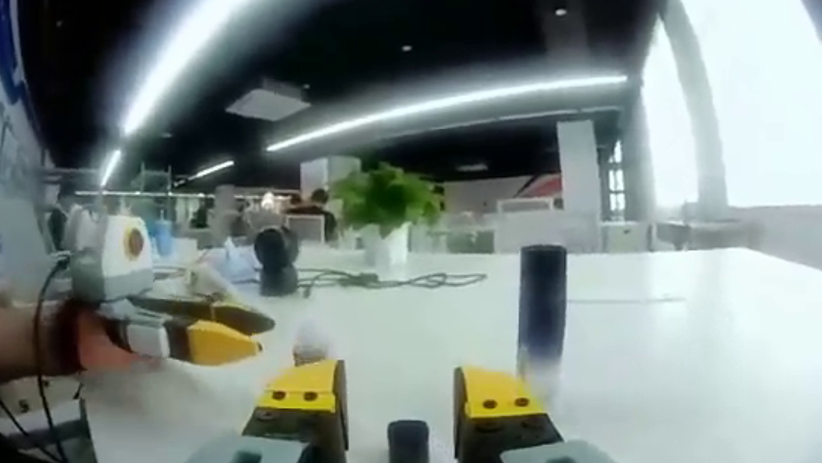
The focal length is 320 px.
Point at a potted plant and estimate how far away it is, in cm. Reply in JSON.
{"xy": [382, 198], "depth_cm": 90.4}
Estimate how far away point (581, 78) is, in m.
3.23
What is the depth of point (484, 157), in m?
5.23
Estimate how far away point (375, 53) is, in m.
3.01
